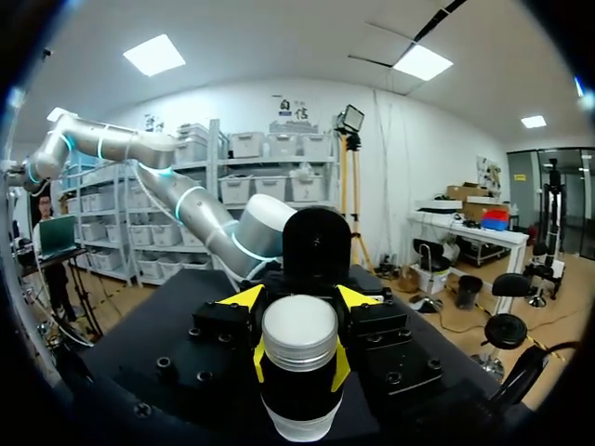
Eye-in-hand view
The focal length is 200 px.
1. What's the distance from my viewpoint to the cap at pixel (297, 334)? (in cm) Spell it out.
seven centimetres
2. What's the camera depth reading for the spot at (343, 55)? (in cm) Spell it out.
one hundred sixty-one centimetres
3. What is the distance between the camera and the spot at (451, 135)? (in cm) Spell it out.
two hundred forty-five centimetres
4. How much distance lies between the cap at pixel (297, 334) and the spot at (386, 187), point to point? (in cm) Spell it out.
two hundred sixty centimetres
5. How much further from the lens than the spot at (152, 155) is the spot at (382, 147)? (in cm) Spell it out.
one hundred ninety-four centimetres
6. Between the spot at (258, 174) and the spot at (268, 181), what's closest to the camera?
the spot at (268, 181)
